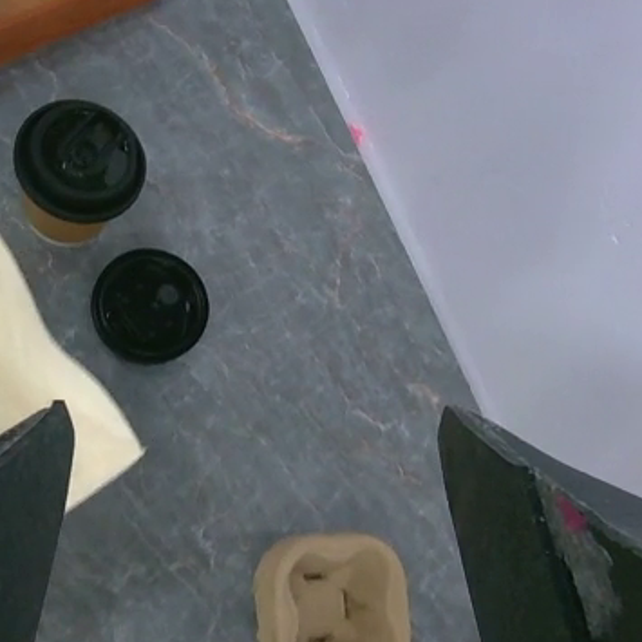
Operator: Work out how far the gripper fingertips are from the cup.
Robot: About 36.8 cm from the cup.
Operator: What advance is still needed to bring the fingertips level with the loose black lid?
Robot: It's 29.6 cm.
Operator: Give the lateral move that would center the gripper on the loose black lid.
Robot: Estimate: 8.6 cm to the left.
